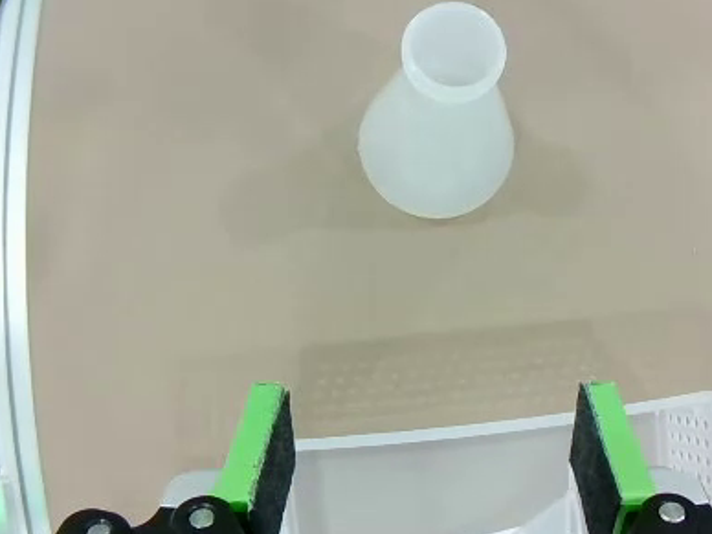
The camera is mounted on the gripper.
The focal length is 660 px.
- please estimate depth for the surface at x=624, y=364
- Around 427 mm.
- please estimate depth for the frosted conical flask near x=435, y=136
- Around 334 mm.
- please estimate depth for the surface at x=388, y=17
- Around 465 mm.
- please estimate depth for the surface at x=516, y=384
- Around 430 mm.
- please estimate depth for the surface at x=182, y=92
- Around 467 mm.
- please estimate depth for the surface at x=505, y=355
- Around 433 mm.
